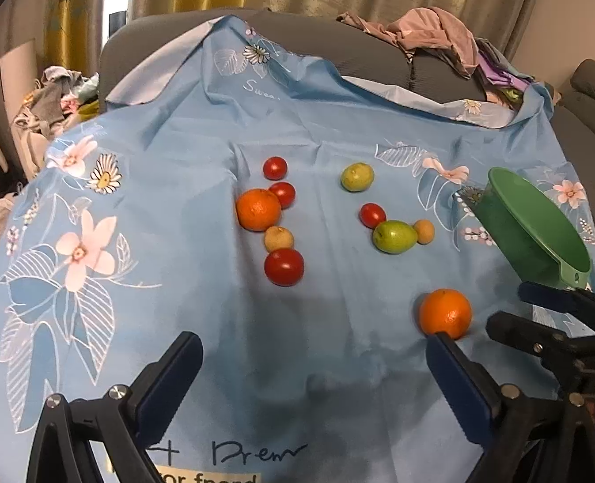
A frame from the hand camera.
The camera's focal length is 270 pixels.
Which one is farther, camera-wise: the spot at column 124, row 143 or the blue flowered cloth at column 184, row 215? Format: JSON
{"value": "spot at column 124, row 143"}
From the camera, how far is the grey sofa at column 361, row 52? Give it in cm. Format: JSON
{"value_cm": 51.7}
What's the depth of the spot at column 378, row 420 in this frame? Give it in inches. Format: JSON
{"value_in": 5.2}
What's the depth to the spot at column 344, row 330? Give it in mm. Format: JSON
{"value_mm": 197}
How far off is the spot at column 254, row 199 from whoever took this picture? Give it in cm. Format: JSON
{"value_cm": 23.6}
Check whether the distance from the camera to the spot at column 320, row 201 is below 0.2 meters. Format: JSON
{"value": false}
